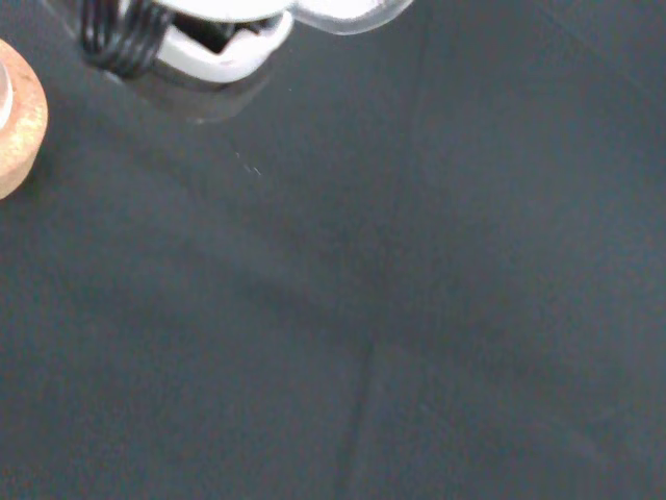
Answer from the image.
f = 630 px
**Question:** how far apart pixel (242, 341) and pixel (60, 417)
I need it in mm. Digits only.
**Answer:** 91

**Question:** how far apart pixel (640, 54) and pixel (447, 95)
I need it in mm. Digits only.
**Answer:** 364

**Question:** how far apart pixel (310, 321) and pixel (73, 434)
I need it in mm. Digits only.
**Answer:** 132

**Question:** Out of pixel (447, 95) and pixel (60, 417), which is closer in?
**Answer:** pixel (60, 417)

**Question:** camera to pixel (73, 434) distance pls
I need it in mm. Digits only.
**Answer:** 264

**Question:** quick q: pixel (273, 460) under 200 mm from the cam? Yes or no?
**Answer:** no

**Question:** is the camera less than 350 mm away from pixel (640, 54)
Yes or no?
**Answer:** no

